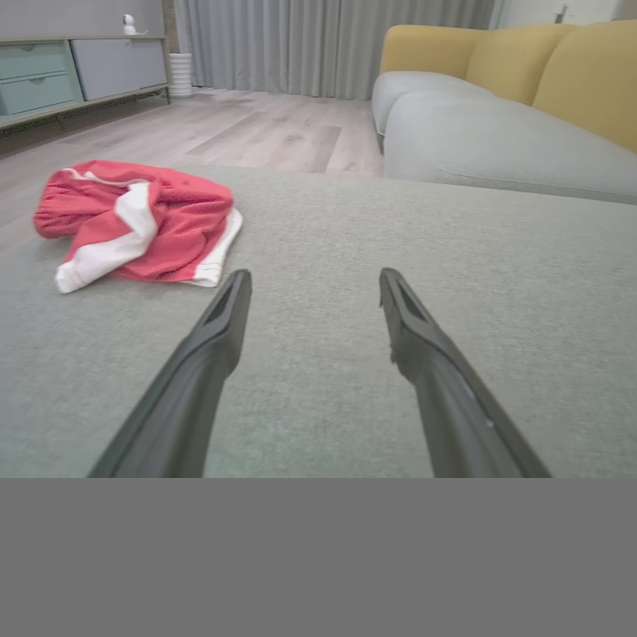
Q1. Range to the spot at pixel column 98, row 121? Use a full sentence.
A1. Relative to the camera, the spot at pixel column 98, row 121 sits at a depth of 7.0 feet.

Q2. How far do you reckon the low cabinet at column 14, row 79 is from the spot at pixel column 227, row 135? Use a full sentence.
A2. The distance from the low cabinet at column 14, row 79 to the spot at pixel column 227, row 135 is 3.4 feet.

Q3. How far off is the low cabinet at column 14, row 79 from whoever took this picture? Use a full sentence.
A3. The depth of the low cabinet at column 14, row 79 is 4.8 feet.

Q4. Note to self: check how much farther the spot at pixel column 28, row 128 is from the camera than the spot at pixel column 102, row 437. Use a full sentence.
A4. The camera's distance to the spot at pixel column 28, row 128 is greater than its distance to the spot at pixel column 102, row 437 by 5.8 feet.

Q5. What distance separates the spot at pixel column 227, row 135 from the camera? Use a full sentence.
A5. Looking through the camera, the spot at pixel column 227, row 135 is about 6.5 feet away.

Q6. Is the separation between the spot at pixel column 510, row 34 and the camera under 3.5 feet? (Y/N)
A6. N

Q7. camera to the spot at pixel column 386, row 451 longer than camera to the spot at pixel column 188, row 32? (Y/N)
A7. N

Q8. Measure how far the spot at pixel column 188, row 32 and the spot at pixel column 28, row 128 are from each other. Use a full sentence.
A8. Measured point to point, the spot at pixel column 188, row 32 and the spot at pixel column 28, row 128 are 7.1 feet apart.

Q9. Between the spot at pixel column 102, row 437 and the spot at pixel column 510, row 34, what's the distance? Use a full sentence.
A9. The spot at pixel column 510, row 34 lies at a distance from the spot at pixel column 102, row 437 of about 7.6 feet.

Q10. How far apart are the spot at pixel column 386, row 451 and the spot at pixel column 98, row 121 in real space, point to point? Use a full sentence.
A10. Going straight from the spot at pixel column 386, row 451 to the spot at pixel column 98, row 121 covers 8.7 feet.

